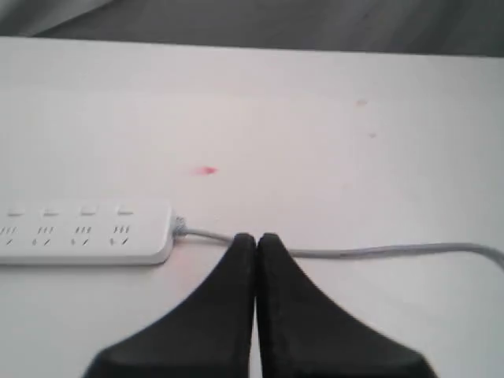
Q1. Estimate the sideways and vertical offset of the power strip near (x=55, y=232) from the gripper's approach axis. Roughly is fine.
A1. Move 0.21m left and 0.13m down.

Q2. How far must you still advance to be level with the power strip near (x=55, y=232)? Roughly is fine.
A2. About 0.27m along the axis.

